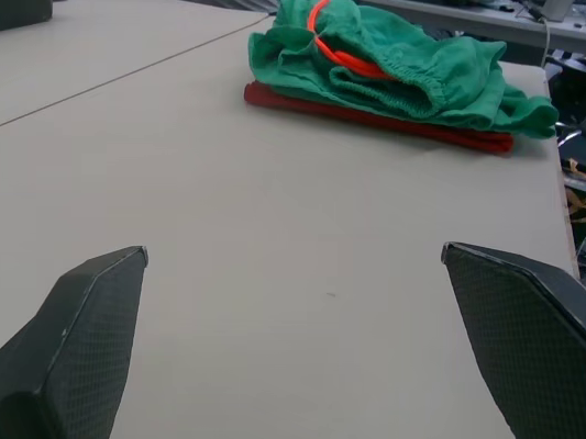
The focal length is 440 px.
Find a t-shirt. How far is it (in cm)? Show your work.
Pixel: (368, 122)
Endpoints: (244, 91), (511, 147)
Size in pixels = sqrt((511 - 244)^2 + (147 - 91)^2) = 273 px
Real size ≈ 22.9 cm
Depth = focal length * real size / size in pixels = 440 * 22.9 / 273 = 36.9 cm
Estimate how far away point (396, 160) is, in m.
0.328
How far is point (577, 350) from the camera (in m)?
0.061
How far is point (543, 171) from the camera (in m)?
0.335
